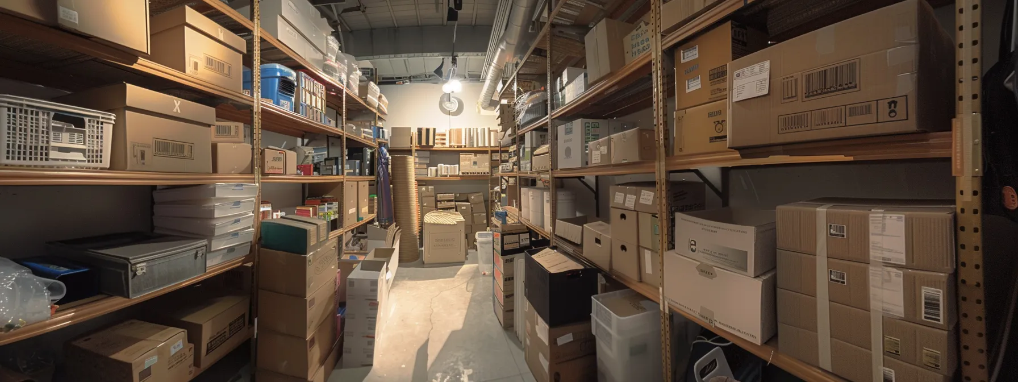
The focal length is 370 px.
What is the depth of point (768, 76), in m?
0.955
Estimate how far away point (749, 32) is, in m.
1.172
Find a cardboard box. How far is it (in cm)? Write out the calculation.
Position in the image: (872, 230)
Endpoints: (779, 222), (952, 236)
Size in pixels = sqrt((952 - 779)^2 + (236 - 222)^2) = 174 px
Actual size ≈ 38.6 cm
Distance from the camera = focal length * actual size / size in pixels = 370 * 38.6 / 174 = 82.1 cm
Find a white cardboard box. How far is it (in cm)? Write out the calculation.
Position in the image: (723, 297)
Endpoints: (664, 270), (777, 323)
Size in pixels = sqrt((777 - 664)^2 + (323 - 270)^2) = 125 px
Actual size ≈ 36.7 cm
Distance from the camera = focal length * actual size / size in pixels = 370 * 36.7 / 125 = 108.6 cm
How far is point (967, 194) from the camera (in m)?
0.736
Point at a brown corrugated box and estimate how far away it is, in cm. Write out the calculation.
Position in the image: (859, 286)
Endpoints: (777, 268), (955, 304)
Size in pixels = sqrt((955 - 777)^2 + (304 - 268)^2) = 182 px
Actual size ≈ 41.6 cm
Distance from the camera = focal length * actual size / size in pixels = 370 * 41.6 / 182 = 84.6 cm
